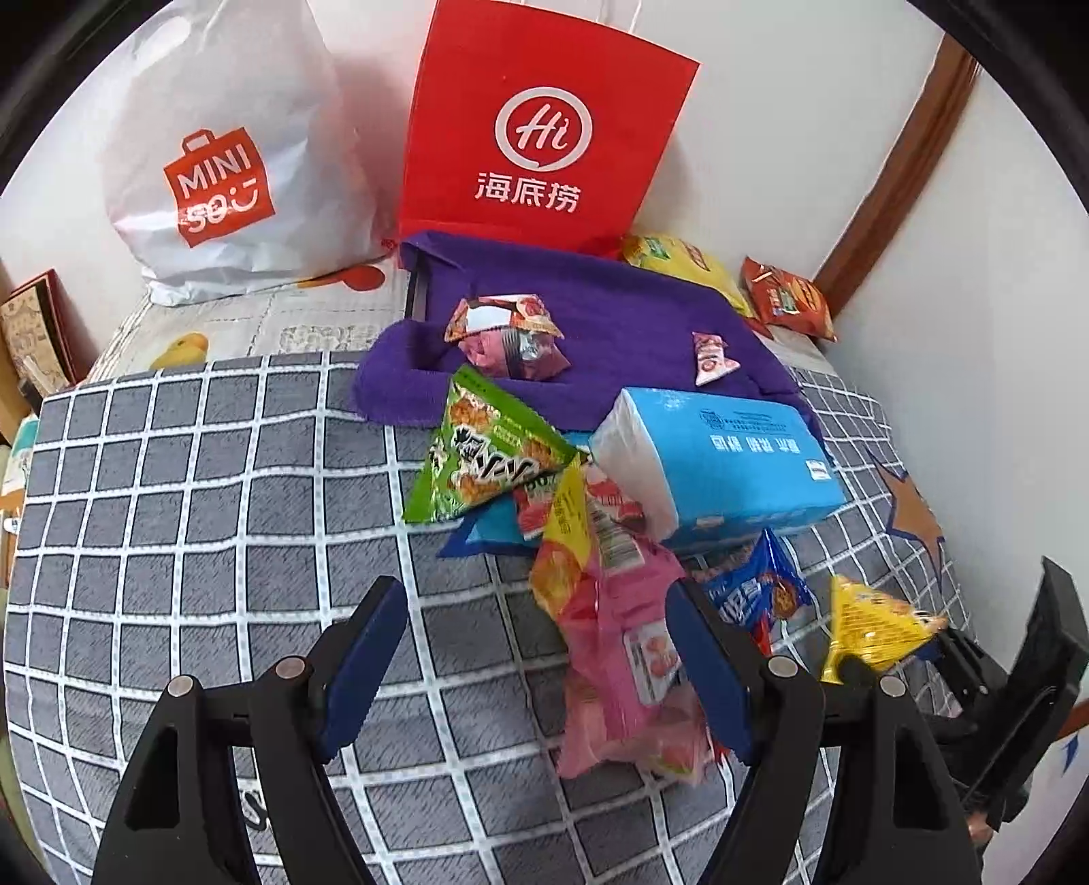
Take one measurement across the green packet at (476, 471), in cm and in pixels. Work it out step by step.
Actual size ≈ 6.7 cm
Edges: (443, 520), (524, 404)
Apparent size = √((524 − 443)² + (520 − 404)²) = 141 px
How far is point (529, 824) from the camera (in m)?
0.129
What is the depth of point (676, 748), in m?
0.139
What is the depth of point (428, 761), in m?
0.138
